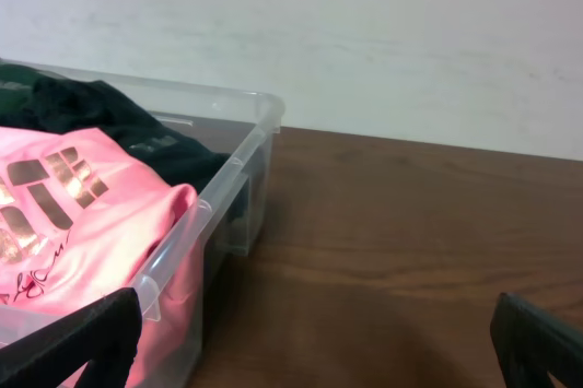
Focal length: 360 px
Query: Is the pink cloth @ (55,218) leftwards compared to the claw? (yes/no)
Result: yes
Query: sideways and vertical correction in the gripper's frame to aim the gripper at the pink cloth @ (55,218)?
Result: left 15.2 cm, down 2.9 cm
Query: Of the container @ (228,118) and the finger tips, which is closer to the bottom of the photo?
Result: the finger tips
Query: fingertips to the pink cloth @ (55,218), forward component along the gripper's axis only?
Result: 10.6 cm
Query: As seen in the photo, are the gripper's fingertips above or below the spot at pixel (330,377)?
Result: above
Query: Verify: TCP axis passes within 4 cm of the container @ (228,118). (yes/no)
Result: no
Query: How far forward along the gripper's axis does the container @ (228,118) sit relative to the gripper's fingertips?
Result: 27.7 cm
